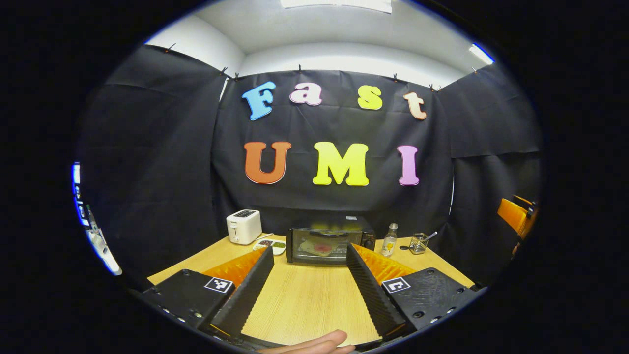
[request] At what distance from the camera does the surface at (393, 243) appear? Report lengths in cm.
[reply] 56.1 centimeters.
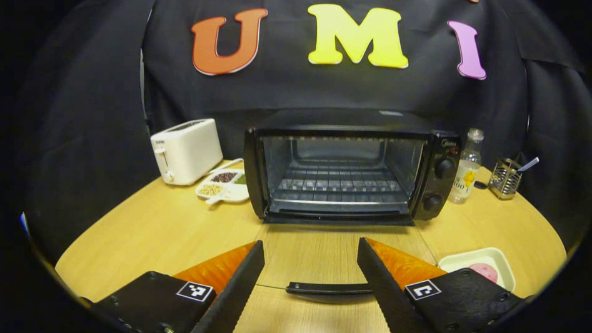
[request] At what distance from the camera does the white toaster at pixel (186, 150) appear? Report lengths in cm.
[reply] 45.9 centimeters.
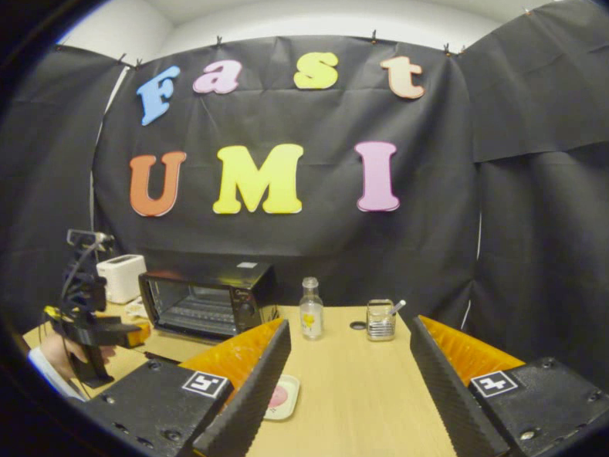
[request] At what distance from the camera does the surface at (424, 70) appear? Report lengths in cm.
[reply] 90.6 centimeters.
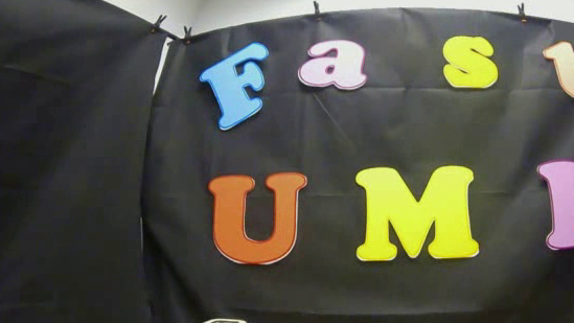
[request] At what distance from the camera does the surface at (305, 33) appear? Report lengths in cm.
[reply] 117.1 centimeters.
